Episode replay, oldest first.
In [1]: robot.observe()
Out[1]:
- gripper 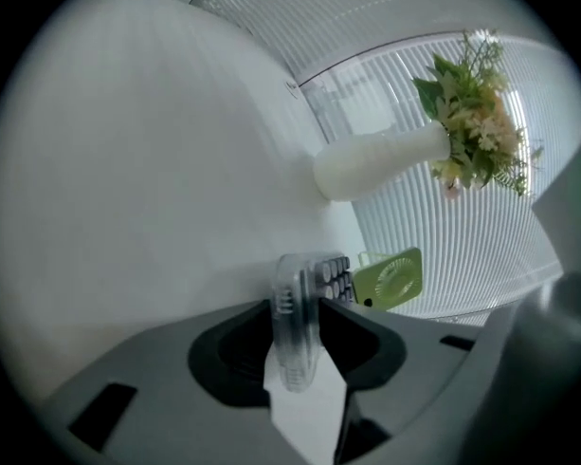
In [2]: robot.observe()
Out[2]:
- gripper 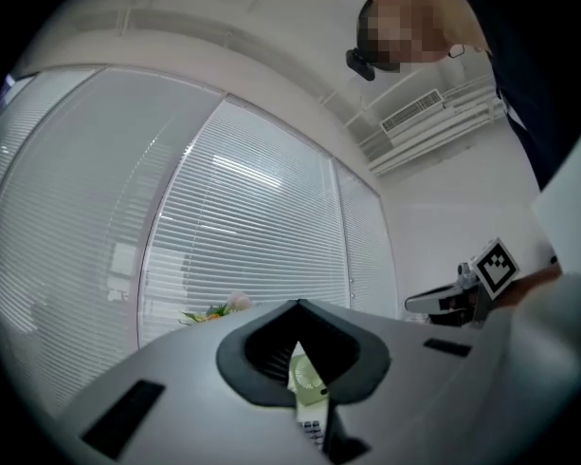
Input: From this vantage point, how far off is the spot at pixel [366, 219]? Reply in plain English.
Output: It's roughly 132.9 centimeters from the lens.
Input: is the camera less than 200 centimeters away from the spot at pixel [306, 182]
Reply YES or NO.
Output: YES
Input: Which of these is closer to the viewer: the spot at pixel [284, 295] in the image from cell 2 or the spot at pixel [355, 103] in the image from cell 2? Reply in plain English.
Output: The spot at pixel [284, 295] in the image from cell 2 sits closer.
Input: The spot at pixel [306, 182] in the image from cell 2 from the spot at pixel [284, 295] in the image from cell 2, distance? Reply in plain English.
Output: 71.9 centimeters or so.
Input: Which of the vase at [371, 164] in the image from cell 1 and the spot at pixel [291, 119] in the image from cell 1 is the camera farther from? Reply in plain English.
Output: That's the spot at pixel [291, 119] in the image from cell 1.
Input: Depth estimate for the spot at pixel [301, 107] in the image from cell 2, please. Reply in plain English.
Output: Roughly 124.7 centimeters.
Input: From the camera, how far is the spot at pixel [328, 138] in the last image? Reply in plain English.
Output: I'd estimate 135.0 centimeters.
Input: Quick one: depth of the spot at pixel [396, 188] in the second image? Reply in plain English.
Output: It's roughly 187.6 centimeters from the lens.
